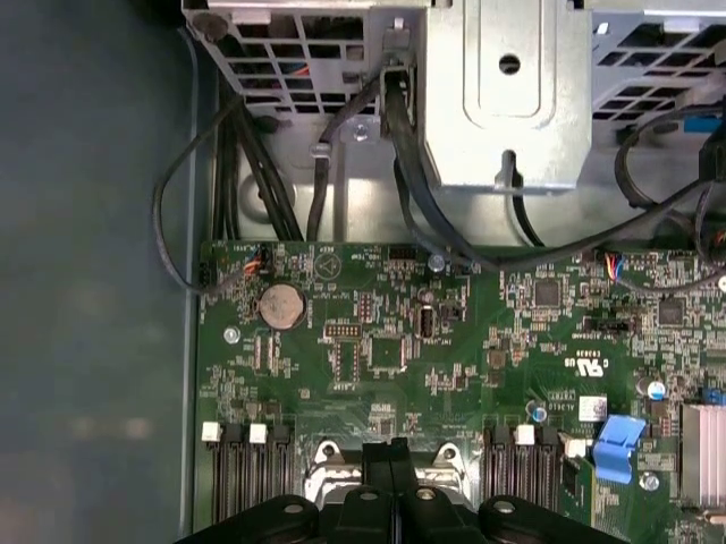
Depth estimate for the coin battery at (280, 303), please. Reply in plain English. The picture puts the coin battery at (280, 303) at a depth of 20.4 centimetres.
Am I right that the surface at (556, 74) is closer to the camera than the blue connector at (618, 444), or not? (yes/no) yes
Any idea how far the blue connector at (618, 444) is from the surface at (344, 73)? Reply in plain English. As the crow flies, the blue connector at (618, 444) to the surface at (344, 73) is 20.1 centimetres.
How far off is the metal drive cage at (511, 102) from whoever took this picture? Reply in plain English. The depth of the metal drive cage at (511, 102) is 12.8 centimetres.
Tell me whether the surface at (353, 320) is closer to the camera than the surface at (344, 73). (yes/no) no
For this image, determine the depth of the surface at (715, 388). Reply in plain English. The depth of the surface at (715, 388) is 20.6 centimetres.
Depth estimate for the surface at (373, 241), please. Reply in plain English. The range from the camera to the surface at (373, 241) is 22.4 centimetres.
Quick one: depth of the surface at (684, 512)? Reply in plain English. The distance between the lens and the surface at (684, 512) is 20.5 centimetres.
